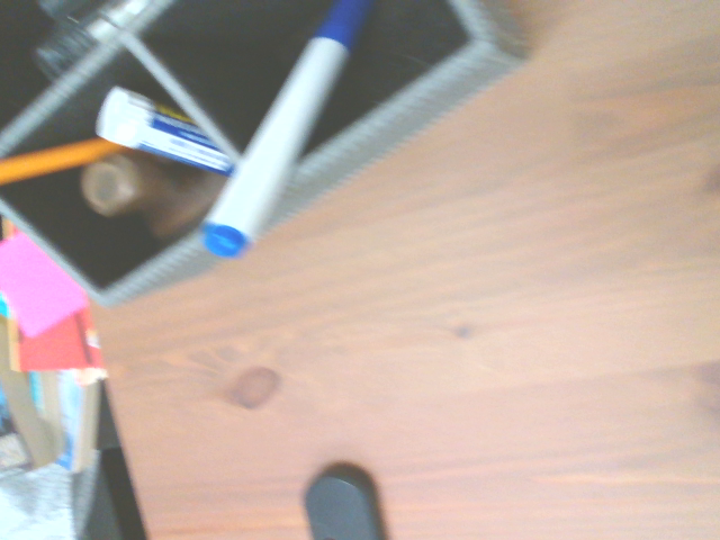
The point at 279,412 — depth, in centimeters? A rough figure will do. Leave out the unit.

35

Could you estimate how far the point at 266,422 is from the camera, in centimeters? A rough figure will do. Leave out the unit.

36

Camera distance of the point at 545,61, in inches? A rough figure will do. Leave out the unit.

11

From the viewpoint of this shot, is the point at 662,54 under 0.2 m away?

No

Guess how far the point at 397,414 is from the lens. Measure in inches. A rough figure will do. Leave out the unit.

13

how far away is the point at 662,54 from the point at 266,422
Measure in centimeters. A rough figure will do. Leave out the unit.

25

